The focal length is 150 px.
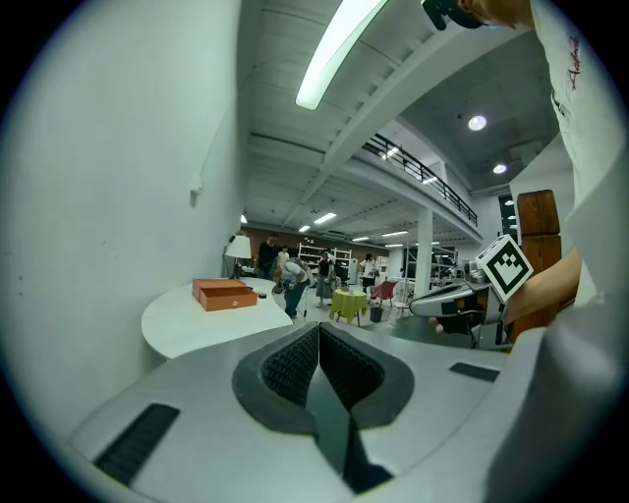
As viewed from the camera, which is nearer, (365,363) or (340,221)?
(365,363)

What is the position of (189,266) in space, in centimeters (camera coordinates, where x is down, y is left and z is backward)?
(10.2, 79.8, -75.9)

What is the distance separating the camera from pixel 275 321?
1.702 ft

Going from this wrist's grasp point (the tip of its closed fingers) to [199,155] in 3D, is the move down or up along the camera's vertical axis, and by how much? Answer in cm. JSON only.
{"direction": "up", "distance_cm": 58.5}

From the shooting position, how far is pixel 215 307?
49.8 centimetres

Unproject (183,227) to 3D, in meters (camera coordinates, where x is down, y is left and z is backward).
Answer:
(-0.125, 0.724, -0.641)

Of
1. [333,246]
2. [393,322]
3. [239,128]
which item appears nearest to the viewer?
[239,128]

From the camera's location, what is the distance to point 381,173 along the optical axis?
2328 mm

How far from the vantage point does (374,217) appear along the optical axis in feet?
14.89

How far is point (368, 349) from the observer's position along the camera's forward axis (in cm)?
6.8

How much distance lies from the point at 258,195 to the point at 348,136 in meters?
3.04

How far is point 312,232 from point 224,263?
142.98 inches

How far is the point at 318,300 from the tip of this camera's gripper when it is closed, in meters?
4.31

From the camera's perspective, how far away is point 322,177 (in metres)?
2.46

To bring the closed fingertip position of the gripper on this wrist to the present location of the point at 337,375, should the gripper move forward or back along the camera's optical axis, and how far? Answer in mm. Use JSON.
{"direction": "back", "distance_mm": 27}

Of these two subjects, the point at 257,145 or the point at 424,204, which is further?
the point at 424,204

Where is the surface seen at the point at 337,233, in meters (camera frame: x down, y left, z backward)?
(-0.603, -0.723, -5.142)

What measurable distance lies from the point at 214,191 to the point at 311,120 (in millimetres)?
1377

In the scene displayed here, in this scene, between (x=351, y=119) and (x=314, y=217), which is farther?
(x=314, y=217)

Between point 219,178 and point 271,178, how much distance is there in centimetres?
211.3

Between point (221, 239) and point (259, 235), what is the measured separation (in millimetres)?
3660

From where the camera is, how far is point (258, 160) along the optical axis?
2.31m

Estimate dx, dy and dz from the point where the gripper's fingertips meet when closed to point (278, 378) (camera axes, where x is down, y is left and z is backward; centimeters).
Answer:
(1.3, 2.8, 4.9)

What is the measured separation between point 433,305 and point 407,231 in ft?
18.24

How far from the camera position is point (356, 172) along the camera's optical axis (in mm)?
2138

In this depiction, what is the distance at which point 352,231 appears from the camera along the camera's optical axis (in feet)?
16.86

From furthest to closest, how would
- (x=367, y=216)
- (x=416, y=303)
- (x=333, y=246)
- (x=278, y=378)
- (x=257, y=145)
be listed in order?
(x=333, y=246), (x=367, y=216), (x=257, y=145), (x=416, y=303), (x=278, y=378)
